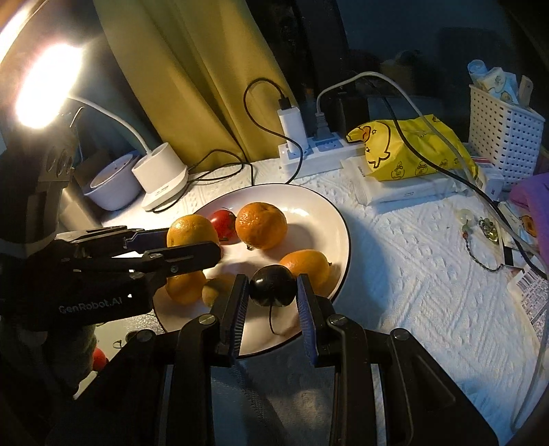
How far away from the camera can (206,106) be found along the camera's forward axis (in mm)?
276

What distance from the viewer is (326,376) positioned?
106mm

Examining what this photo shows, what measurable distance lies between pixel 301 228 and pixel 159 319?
0.146m

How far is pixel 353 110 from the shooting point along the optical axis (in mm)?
222

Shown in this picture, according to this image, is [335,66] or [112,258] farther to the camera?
[335,66]

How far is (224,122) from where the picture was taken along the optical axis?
0.313 metres

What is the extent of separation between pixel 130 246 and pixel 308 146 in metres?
0.246

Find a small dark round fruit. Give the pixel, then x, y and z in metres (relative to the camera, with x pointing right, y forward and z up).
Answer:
(273, 285), at (0.001, 0.111, -0.033)

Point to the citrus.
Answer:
(190,230)

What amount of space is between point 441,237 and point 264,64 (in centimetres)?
28.1

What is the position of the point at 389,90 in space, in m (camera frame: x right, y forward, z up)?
(0.219, 0.289, 0.249)

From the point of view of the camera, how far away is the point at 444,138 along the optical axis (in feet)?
0.434

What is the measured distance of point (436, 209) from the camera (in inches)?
6.61

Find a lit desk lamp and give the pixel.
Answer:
[48, 88]

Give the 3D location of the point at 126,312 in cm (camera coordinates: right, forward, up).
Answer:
(-6.6, 7.3, -4.0)

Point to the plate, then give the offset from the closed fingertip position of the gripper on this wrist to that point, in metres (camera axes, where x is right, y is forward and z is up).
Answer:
(328,213), offset (0.047, 0.047, 0.046)

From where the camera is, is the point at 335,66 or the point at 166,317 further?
the point at 335,66

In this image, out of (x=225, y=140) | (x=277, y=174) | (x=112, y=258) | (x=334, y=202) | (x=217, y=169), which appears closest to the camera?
(x=112, y=258)

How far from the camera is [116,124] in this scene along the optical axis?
11.30 inches

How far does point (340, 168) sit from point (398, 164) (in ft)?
0.318

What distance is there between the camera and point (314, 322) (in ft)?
0.250
